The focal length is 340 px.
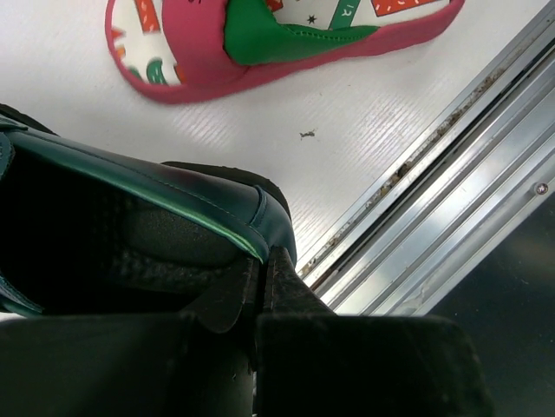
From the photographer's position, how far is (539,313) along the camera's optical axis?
32.9cm

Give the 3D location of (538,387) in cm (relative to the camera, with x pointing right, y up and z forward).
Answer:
(26.7, -18.0, 34.8)

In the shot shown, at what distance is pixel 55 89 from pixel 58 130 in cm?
3.2

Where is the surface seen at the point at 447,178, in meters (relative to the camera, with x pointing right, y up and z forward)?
(0.148, 0.031, 0.298)

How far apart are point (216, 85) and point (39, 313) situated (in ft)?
0.589

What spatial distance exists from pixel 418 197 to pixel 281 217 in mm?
189

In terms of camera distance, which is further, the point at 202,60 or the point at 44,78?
the point at 44,78

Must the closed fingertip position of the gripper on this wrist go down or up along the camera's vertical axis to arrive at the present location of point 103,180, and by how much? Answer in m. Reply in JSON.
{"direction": "up", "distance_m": 0.029}

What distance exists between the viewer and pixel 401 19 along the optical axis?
234 mm

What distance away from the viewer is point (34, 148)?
13.2cm

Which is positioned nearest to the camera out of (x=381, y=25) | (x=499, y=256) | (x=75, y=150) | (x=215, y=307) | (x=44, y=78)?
(x=215, y=307)

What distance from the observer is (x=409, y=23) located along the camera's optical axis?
0.772ft

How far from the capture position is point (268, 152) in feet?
0.940

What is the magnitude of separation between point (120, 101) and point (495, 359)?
0.425 meters

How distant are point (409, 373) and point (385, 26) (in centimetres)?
25.8

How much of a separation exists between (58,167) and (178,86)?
130 mm

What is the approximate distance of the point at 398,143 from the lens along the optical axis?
0.951 ft

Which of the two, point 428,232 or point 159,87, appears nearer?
point 159,87

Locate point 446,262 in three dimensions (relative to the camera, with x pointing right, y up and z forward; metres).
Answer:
(0.155, -0.046, 0.315)

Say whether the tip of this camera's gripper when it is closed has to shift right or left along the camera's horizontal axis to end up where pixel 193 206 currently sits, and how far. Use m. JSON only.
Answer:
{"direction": "left", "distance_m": 0.026}

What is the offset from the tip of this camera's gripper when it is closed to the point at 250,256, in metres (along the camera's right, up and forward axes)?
(-0.005, 0.001, -0.028)

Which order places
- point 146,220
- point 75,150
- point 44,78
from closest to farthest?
point 75,150 → point 146,220 → point 44,78

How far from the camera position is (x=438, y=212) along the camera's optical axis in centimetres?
30.4

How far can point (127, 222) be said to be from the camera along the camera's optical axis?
0.613ft

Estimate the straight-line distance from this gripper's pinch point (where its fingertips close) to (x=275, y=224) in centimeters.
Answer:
1.2

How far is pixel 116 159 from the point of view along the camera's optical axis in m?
0.136
